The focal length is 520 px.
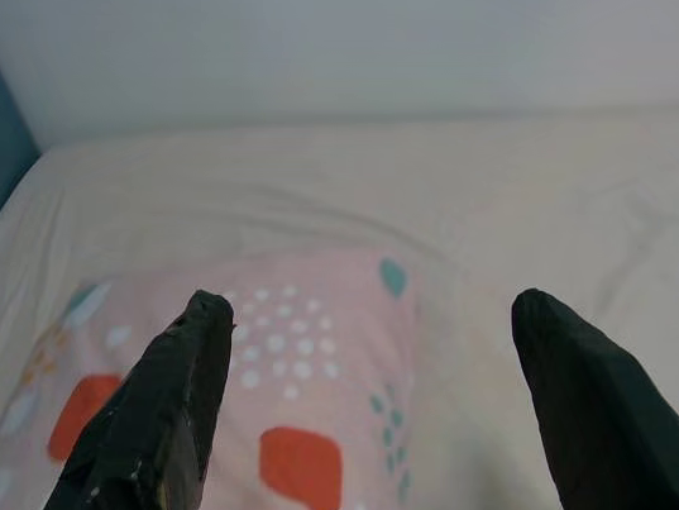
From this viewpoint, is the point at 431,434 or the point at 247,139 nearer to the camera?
the point at 431,434

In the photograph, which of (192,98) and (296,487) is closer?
(296,487)

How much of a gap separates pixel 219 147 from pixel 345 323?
0.530 m

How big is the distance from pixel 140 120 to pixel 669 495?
0.949m

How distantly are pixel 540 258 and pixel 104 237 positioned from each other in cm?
59.4

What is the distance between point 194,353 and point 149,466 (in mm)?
20

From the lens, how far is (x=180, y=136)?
88.1 cm

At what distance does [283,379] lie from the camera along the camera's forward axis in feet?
1.190

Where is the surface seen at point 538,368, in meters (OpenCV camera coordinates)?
(0.036, 0.021, 0.096)

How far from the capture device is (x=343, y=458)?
13.28 inches

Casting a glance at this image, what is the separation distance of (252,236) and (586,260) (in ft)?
1.447

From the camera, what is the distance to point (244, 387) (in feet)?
1.156

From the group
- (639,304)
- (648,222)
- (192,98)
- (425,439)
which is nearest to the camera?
(425,439)

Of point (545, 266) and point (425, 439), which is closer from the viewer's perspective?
point (425, 439)

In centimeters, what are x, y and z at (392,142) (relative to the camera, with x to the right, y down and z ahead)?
(8.8, -18.8, 87.1)

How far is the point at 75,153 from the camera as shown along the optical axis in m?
0.854

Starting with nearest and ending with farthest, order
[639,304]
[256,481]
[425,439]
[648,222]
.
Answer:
1. [256,481]
2. [425,439]
3. [639,304]
4. [648,222]

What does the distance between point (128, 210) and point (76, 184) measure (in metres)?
0.122

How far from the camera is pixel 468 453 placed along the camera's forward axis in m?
0.477

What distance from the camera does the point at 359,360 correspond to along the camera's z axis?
1.341 ft

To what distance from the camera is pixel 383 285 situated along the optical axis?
49.9 centimetres

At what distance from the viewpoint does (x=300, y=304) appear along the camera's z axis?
0.427 m

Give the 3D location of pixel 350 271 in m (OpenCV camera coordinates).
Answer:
(0.010, 0.015, 0.485)
